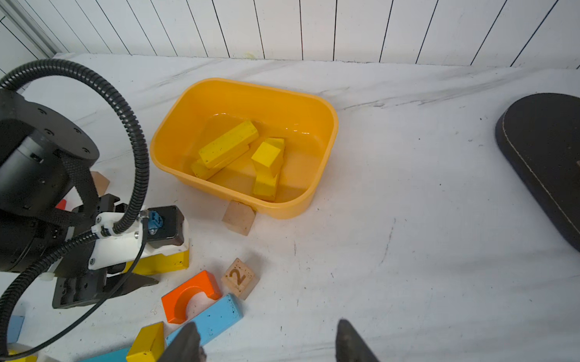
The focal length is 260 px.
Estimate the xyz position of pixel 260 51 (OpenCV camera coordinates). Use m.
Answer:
(-0.060, -0.238, 0.514)

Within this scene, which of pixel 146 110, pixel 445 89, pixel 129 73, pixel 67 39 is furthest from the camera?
pixel 67 39

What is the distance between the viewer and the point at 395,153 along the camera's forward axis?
1.256 ft

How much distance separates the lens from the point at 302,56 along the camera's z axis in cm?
50.3

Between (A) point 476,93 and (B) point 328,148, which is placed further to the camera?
(A) point 476,93

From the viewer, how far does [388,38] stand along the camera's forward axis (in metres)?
0.443

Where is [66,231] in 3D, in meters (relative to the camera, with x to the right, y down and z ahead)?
(-0.200, 0.042, 0.212)

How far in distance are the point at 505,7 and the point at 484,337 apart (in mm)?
385

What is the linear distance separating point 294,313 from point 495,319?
202mm

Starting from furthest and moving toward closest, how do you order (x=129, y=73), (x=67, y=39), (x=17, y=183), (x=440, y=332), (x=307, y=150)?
(x=67, y=39), (x=129, y=73), (x=307, y=150), (x=440, y=332), (x=17, y=183)

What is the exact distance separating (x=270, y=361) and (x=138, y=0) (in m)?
0.610

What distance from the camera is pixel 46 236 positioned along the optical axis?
7.41 inches

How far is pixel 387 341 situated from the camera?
0.278 metres

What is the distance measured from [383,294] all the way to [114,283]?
28.4 cm

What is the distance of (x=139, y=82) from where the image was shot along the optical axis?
52.5 cm

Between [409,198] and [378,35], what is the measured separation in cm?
26.0

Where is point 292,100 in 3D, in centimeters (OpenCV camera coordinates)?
(0.1, -10.6, 37.4)

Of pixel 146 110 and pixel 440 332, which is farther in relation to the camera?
pixel 146 110

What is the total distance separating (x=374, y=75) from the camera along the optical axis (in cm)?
45.7

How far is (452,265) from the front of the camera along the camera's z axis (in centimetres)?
30.8

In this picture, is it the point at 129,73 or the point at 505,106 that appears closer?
the point at 505,106

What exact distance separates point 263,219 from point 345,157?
0.146 meters

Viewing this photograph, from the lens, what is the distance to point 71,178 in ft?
0.584
